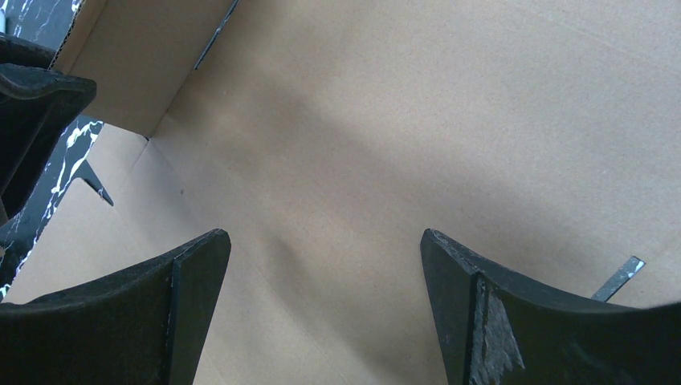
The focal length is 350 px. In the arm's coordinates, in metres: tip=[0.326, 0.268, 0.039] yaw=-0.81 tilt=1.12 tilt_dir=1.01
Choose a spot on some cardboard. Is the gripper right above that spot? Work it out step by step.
Cardboard: at (372, 120)
Where the gripper would land: (348, 240)
Gap right in the picture: about 0.016 m
Gap up in the picture: about 0.058 m
Picture right, in the arm's axes = (cos(yaw), sin(yaw)) = (cos(-0.81), sin(-0.81)) = (0.689, -0.724)
Picture up, in the arm's axes = (-sin(yaw), cos(yaw)) = (0.724, 0.689)
Move = gap right * picture right + gap up * picture up = 0.016 * (0.689, -0.724) + 0.058 * (0.724, 0.689) = (0.053, 0.028) m
Target = tip + move = (0.326, 0.268) + (0.053, 0.028) = (0.379, 0.296) m
Length of the move = sqrt(0.053^2 + 0.028^2) = 0.060 m
Lined up (within 0.02 m)? 0.060 >= 0.02, so no
